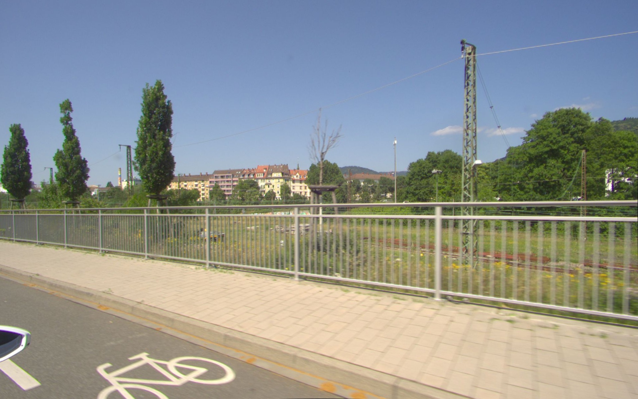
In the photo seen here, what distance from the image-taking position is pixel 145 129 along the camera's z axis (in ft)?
37.0

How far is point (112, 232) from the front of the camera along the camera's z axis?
31.7 ft

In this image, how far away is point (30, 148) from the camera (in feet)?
64.3

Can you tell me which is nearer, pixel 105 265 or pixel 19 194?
pixel 105 265

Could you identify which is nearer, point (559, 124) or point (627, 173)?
point (627, 173)

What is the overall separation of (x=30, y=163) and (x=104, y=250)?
14.8 m

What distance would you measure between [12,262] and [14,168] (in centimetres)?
1436

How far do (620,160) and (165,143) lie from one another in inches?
3159

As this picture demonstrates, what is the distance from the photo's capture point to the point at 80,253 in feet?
31.6

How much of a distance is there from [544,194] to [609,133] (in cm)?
1499

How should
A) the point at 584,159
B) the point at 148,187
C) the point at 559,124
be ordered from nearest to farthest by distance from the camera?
1. the point at 148,187
2. the point at 584,159
3. the point at 559,124

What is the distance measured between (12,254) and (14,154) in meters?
13.3

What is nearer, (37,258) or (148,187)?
(37,258)

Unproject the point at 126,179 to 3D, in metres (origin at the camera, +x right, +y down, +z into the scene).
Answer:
(-27.49, -3.55, 46.54)

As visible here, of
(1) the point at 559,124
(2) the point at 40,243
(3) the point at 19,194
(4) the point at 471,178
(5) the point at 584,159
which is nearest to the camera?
(2) the point at 40,243

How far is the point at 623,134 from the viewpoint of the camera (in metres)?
62.2

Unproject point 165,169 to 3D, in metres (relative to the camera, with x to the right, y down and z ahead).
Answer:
(-5.40, -1.22, 11.43)

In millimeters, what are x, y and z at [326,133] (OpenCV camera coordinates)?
(153, -1583, 7439)

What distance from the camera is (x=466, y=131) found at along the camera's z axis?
17853 millimetres

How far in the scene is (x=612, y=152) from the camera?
203ft

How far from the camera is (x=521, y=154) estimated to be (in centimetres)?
7158

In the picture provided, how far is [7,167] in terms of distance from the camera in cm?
1869

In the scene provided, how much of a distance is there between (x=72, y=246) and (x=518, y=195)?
7910cm
